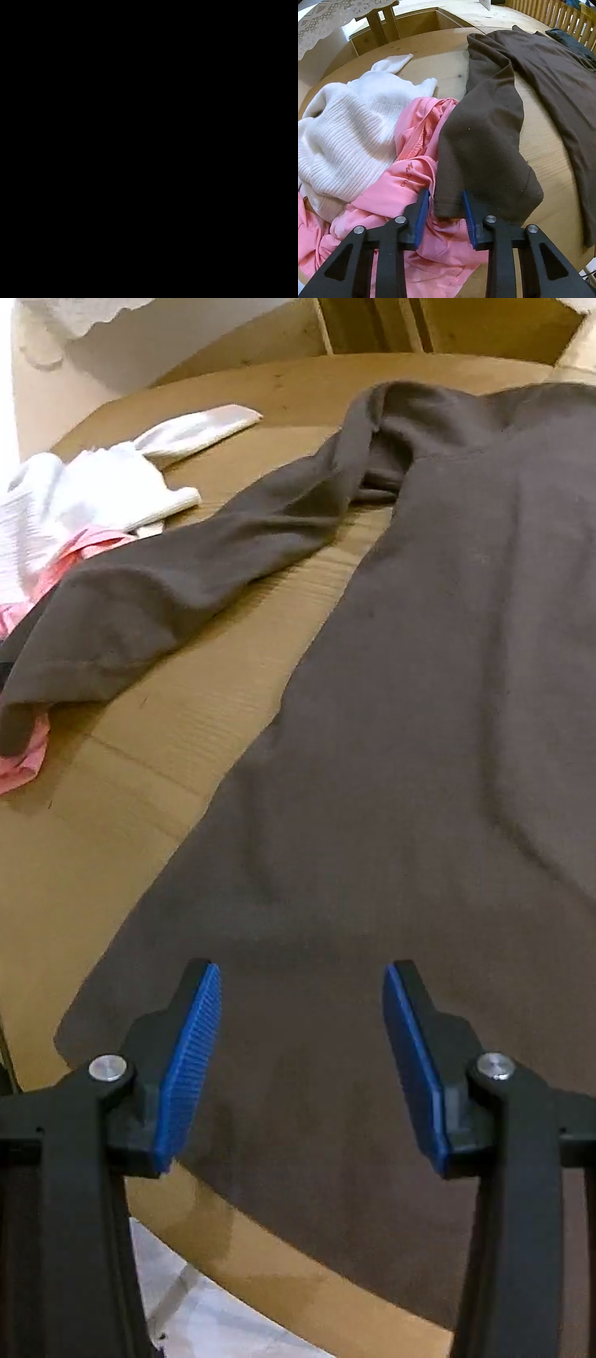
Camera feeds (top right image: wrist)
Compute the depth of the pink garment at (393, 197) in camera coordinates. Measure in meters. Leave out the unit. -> 0.105
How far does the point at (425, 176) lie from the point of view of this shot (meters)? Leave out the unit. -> 0.114
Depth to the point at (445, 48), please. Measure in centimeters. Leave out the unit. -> 29.1
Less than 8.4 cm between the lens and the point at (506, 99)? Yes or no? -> No
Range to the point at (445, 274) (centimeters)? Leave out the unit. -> 9.9
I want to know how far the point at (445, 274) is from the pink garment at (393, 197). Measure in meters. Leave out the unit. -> 0.093
